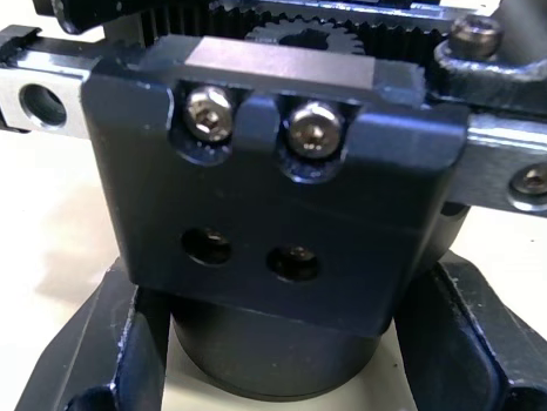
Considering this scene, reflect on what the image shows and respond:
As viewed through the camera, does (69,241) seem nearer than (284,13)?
No

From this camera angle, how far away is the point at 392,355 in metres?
0.094

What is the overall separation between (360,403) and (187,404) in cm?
3.3

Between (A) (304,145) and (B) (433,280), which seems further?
(B) (433,280)

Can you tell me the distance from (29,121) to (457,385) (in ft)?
0.227

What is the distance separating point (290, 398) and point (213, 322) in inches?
1.04

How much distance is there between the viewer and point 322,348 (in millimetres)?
70

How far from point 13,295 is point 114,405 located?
2.24 inches

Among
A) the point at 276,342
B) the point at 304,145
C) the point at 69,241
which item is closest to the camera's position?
the point at 304,145

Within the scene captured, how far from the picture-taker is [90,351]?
0.195 ft

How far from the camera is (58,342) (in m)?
0.062

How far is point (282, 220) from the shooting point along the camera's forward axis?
5.2 cm

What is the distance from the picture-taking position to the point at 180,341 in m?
0.091

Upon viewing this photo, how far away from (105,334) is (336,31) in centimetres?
5.3

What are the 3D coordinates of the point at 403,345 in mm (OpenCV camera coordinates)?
(24, 26, 85)

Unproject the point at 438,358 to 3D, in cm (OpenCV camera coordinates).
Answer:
(2.5, 2.3, 7.0)

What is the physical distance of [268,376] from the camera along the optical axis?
75 millimetres

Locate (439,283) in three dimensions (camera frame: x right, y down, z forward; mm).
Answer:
(25, 12, 72)

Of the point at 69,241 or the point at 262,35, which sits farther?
the point at 69,241

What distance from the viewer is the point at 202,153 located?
5.0cm

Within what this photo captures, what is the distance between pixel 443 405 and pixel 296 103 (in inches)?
1.99

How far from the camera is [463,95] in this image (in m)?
0.054

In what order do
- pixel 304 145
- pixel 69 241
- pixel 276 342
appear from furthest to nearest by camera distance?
pixel 69 241, pixel 276 342, pixel 304 145
